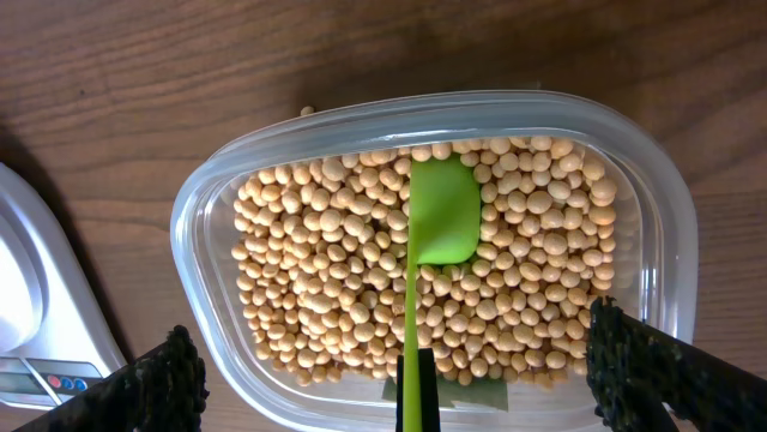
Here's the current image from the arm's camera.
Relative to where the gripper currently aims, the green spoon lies 2 cm to the right and 1 cm up.
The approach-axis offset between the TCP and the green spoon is 5 cm.
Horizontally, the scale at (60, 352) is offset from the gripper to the left.
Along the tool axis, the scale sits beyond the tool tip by 13 cm.
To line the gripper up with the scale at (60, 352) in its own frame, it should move 23 cm to the left and 13 cm down.
